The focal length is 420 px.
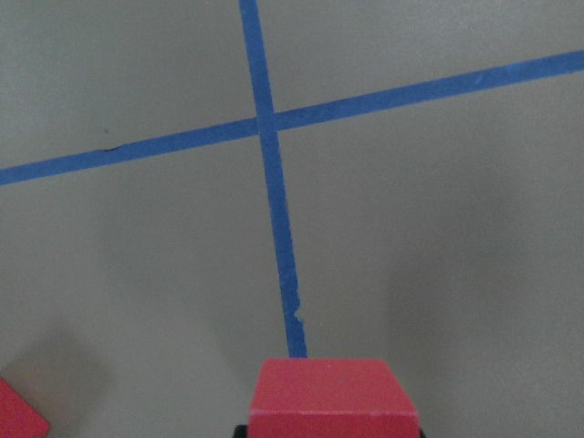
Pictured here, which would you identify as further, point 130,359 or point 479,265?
point 130,359

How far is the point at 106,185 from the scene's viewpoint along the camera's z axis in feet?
0.81

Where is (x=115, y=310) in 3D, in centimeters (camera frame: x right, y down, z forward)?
(-10.2, 5.4, 24.4)

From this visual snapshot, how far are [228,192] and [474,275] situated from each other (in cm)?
13.4

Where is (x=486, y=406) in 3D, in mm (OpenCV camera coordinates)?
(94, 91, 202)

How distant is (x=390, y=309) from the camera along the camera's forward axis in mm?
213

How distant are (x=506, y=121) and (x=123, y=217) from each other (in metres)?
0.21

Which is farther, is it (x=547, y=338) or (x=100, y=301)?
(x=100, y=301)

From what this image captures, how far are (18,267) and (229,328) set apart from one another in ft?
0.46

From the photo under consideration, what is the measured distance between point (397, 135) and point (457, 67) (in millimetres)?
45

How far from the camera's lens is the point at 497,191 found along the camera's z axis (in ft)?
0.68

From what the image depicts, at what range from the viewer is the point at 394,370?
0.21 m

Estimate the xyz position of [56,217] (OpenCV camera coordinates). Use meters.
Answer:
(-0.143, 0.000, 0.254)

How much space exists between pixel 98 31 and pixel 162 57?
0.155 feet

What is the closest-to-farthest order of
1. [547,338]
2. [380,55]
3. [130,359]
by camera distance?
[547,338] < [380,55] < [130,359]

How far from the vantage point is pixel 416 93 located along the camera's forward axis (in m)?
0.21

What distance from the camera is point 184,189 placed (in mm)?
238

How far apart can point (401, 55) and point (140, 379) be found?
0.23 metres

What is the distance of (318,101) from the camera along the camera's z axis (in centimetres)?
22.5

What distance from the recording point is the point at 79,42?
256mm

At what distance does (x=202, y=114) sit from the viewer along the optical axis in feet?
0.78

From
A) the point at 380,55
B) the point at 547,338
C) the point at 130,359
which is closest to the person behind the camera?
the point at 547,338

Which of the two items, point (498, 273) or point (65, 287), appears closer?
point (498, 273)
